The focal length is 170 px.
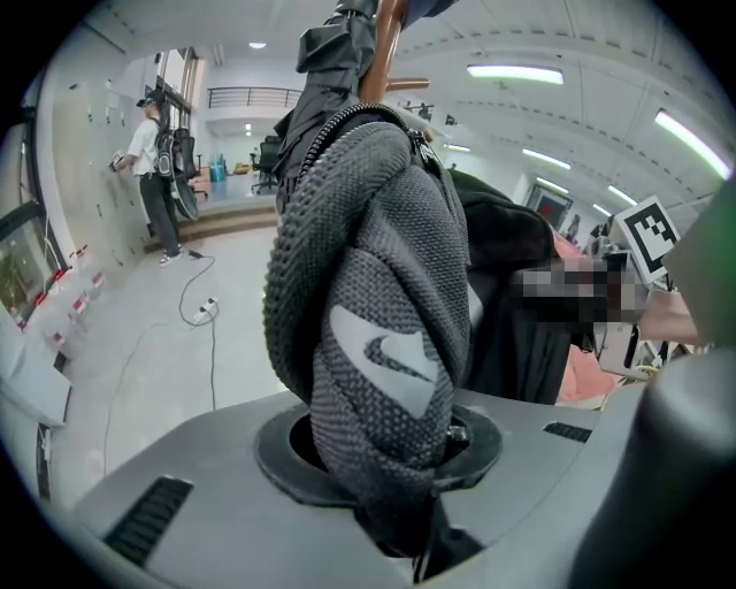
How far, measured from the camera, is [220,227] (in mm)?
1617

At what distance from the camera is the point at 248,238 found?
5.460 feet

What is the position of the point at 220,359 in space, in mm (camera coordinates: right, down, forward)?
(-767, 337, 693)

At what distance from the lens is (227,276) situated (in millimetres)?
1148

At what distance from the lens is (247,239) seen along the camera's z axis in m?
1.638

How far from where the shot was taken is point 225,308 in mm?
925

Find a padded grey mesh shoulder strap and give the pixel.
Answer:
(380, 335)

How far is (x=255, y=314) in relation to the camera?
37.83 inches

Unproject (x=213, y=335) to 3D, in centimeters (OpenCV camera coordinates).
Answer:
(-88.9, 23.7, 77.2)

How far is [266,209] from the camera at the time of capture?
2021 millimetres

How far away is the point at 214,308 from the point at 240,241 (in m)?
1.078

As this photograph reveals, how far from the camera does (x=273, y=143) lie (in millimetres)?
2277
